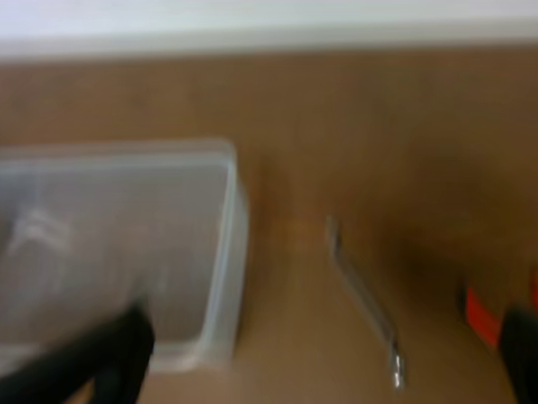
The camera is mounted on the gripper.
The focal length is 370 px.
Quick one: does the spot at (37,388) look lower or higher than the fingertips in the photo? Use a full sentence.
In the photo, the spot at (37,388) appears lower than the fingertips.
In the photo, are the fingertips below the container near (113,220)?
Yes.
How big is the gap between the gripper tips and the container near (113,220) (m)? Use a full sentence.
From the fingertips, the distance to the container near (113,220) comes to 0.408 metres.
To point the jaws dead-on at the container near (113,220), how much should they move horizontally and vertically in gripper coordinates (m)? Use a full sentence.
The sideways and vertical offset from the gripper's axis to the container near (113,220) is 0.246 metres left and 0.125 metres down.
